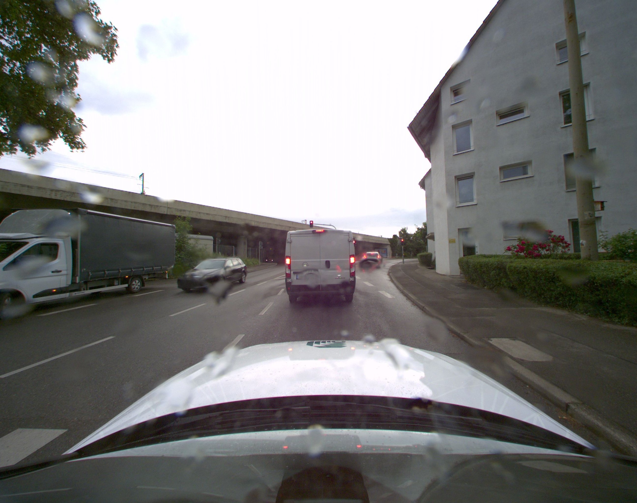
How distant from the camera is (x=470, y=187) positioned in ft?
40.4

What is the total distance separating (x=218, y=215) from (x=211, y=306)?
26.7 metres

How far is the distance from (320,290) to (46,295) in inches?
330

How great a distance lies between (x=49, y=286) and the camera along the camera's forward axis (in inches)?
287

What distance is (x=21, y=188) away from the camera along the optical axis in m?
18.8

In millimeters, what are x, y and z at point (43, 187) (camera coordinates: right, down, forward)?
(-23037, -5098, 19614)

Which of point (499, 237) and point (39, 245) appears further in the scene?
point (499, 237)

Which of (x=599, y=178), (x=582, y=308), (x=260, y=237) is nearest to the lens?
(x=582, y=308)

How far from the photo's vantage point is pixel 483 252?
37.9ft

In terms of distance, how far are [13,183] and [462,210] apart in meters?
31.9

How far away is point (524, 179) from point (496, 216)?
1846 mm

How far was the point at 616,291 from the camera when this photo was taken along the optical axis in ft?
13.4

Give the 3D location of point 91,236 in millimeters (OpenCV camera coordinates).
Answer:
(-8201, -487, 8452)

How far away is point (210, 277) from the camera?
10635 millimetres

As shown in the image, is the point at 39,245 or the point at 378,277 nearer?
the point at 39,245

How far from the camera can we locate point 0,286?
6.20 m

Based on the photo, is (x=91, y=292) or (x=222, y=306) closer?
(x=222, y=306)

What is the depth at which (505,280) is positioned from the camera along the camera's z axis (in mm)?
7102

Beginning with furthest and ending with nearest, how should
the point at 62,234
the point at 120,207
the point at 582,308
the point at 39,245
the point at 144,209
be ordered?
the point at 144,209, the point at 120,207, the point at 62,234, the point at 39,245, the point at 582,308

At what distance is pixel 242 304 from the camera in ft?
24.0

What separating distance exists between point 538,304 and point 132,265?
1408cm

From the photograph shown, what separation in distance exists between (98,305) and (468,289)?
1239 cm

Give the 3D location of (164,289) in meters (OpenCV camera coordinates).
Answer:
(-7.53, 1.85, 11.30)
